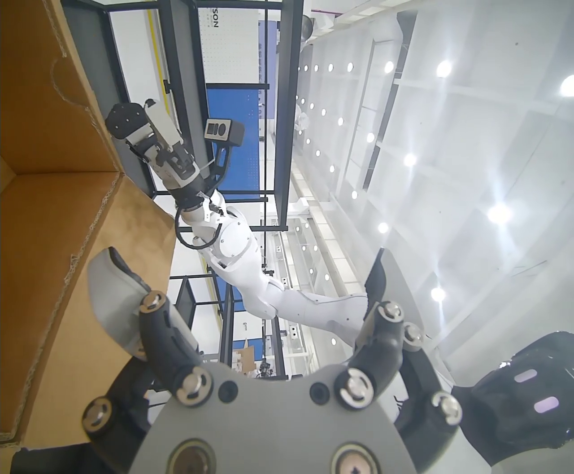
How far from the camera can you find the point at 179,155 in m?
0.264

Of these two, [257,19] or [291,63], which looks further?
[257,19]

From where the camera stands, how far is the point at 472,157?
3069mm

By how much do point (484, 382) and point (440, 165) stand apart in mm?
4294

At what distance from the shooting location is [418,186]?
3998 mm

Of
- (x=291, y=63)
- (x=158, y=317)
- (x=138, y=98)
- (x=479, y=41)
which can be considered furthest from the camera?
(x=479, y=41)

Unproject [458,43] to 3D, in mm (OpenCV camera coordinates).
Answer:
(2741, -2933, 2825)

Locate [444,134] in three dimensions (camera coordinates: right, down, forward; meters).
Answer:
(2.822, -1.764, 3.403)

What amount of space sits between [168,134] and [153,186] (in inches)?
42.38

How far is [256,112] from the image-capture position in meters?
2.563

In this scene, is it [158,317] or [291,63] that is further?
[291,63]

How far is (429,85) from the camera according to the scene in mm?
3388

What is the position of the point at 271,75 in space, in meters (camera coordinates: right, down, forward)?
(-0.031, -1.889, 2.388)

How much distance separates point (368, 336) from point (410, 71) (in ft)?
17.477

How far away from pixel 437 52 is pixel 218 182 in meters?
4.873

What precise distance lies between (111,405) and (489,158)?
14.430 ft

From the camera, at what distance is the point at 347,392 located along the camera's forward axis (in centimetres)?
5.3

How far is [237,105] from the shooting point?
2.480m

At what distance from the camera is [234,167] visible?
296.7 cm

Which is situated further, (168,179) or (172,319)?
(168,179)

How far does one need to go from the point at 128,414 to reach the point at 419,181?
493.3cm

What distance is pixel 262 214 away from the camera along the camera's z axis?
3718 mm

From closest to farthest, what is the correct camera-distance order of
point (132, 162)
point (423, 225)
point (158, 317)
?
point (158, 317) → point (132, 162) → point (423, 225)
